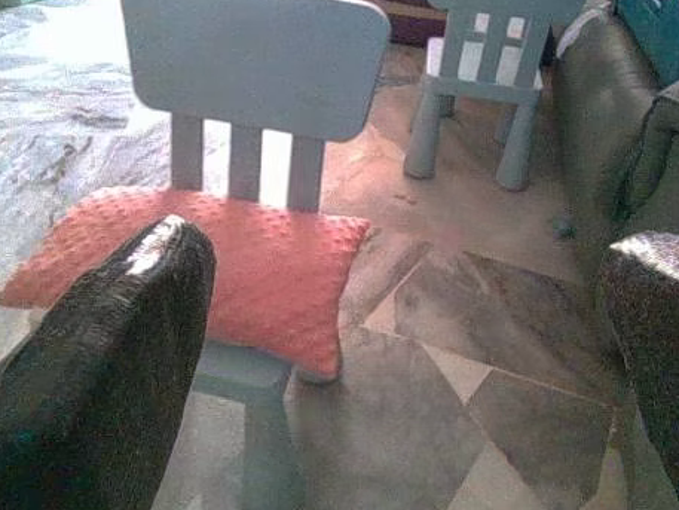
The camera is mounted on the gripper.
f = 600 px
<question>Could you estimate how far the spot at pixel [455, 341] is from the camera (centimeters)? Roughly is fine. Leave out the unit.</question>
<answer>117</answer>
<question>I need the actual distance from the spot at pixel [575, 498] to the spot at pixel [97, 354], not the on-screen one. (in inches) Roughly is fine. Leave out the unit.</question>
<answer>41</answer>
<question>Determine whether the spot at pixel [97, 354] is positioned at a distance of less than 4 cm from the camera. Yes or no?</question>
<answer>no</answer>
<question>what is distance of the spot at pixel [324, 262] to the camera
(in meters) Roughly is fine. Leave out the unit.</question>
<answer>0.78</answer>
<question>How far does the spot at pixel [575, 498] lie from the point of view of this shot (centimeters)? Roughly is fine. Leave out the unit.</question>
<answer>94</answer>
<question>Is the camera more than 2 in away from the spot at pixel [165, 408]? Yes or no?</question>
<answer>yes</answer>
